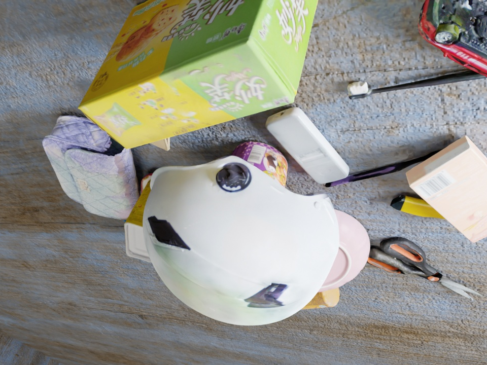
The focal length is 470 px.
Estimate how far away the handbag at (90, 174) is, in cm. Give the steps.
Edge pixels: (45, 136), (135, 203)
Physical size ≈ 18.5 cm
Apparent size = √((135 - 45)² + (203 - 136)²) = 112 px
Depth = focal length · physical size / apparent size = 470 · 18.5 / 112 = 77.6 cm
